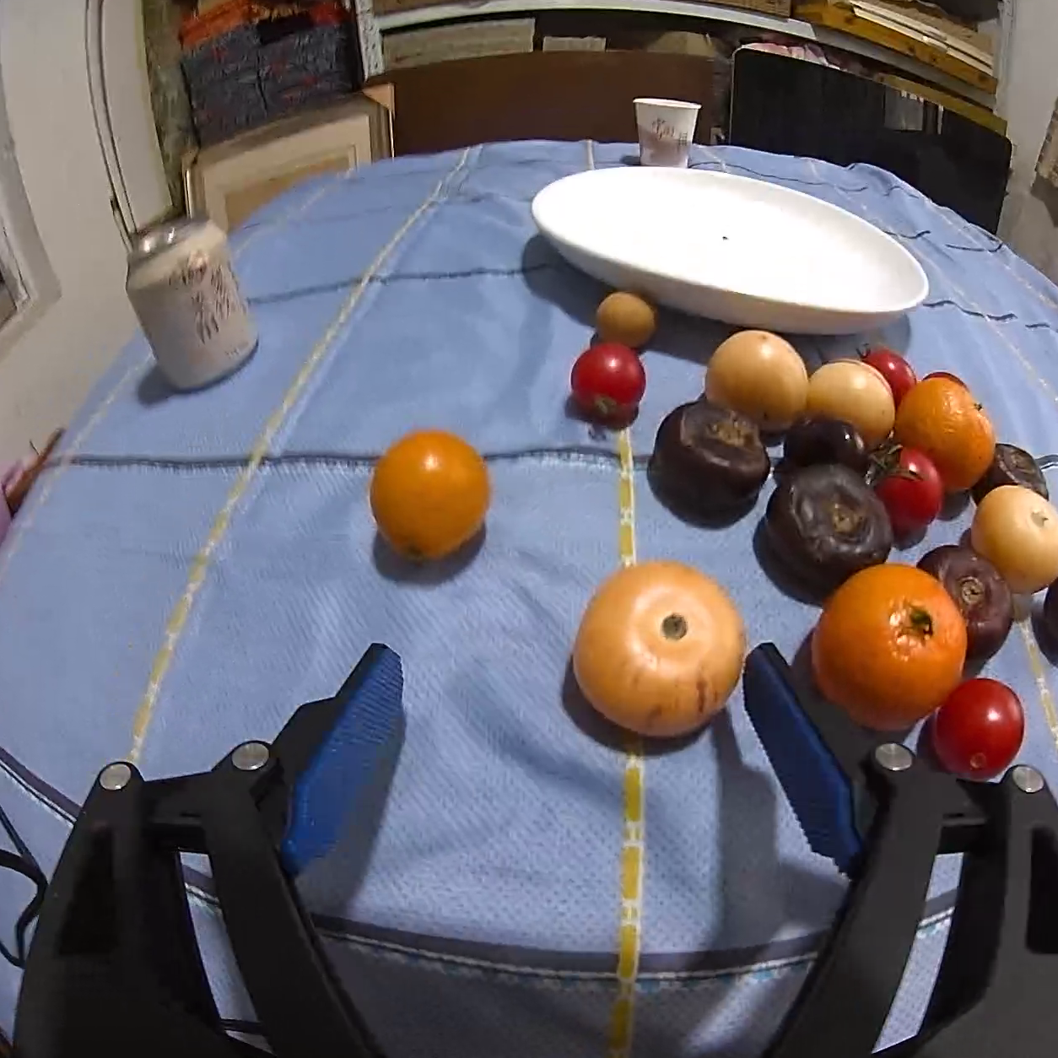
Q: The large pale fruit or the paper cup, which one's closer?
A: the large pale fruit
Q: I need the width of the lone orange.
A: 3.5 cm
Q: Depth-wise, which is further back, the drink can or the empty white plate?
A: the empty white plate
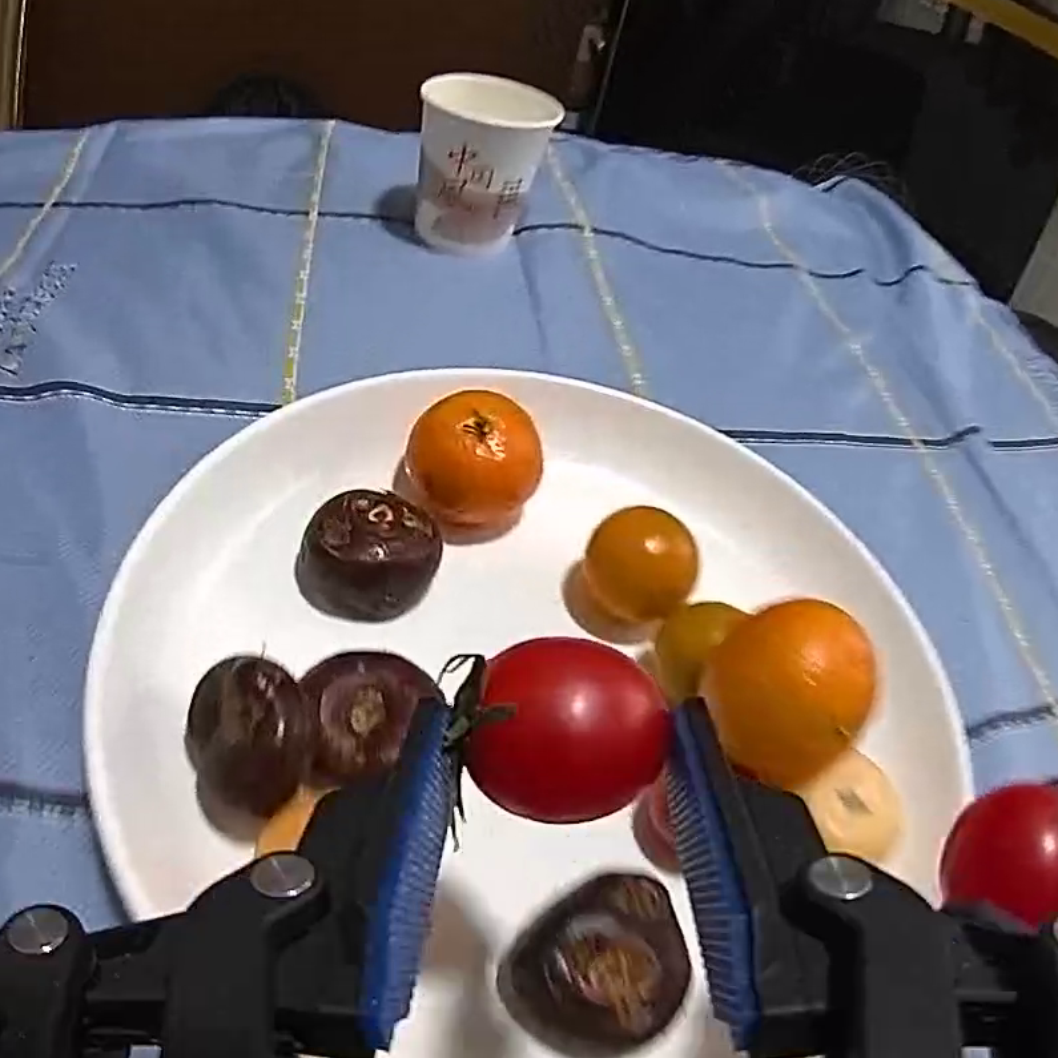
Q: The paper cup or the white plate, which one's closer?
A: the white plate
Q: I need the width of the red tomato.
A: 3.0 cm
